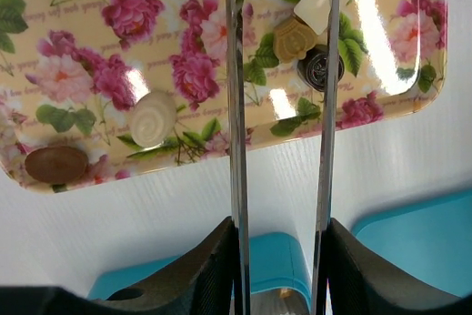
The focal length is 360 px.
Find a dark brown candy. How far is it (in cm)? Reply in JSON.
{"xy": [54, 165], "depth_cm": 22.9}
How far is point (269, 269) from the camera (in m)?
0.258
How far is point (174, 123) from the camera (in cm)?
23.8
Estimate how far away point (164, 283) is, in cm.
8.1
